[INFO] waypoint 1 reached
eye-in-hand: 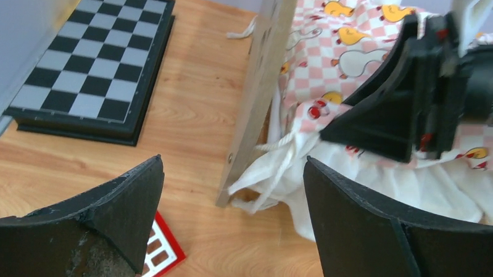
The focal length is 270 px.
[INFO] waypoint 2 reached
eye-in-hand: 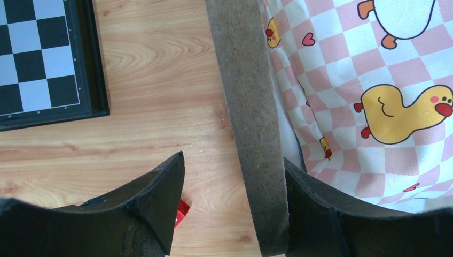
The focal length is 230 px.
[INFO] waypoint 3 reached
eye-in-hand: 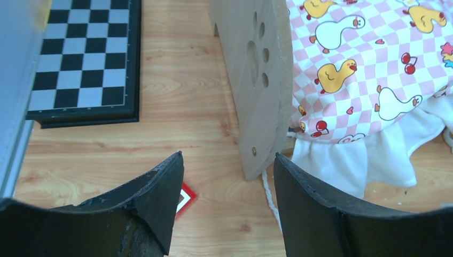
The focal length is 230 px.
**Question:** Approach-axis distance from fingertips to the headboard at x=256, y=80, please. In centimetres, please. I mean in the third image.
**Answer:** The headboard at x=256, y=80 is 12.4 cm ahead.

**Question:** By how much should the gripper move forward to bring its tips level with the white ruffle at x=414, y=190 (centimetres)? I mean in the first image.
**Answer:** Around 3.2 cm to go.

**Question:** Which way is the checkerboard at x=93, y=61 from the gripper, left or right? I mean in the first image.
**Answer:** left

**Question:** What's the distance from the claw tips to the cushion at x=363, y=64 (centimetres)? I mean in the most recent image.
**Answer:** My estimate: 20.7 cm.

